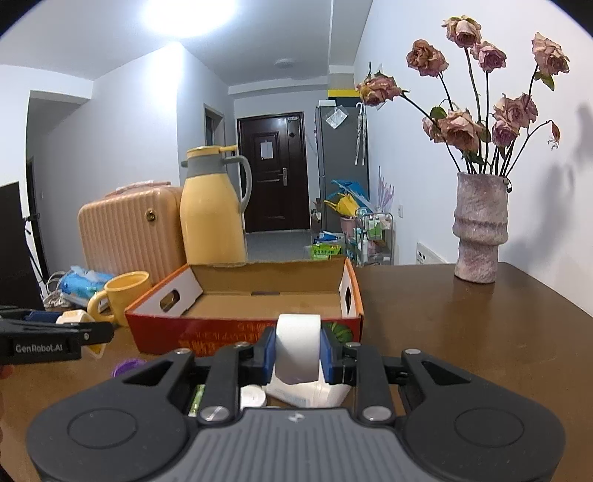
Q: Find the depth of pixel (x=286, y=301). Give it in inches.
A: 20.3 in
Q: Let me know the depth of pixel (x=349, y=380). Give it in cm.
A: 9.4 cm
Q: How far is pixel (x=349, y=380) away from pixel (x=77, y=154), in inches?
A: 159.4 in
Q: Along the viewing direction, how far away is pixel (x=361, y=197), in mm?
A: 2324 mm
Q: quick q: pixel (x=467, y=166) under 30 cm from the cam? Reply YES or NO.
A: NO
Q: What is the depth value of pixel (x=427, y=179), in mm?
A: 1303 mm
